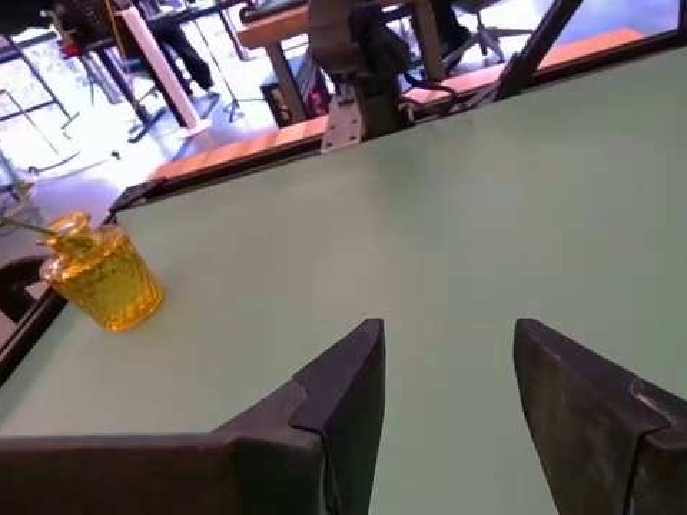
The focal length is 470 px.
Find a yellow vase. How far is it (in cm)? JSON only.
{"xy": [103, 272], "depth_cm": 38.6}
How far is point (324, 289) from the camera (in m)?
0.381
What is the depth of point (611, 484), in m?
0.065
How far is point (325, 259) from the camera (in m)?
0.412
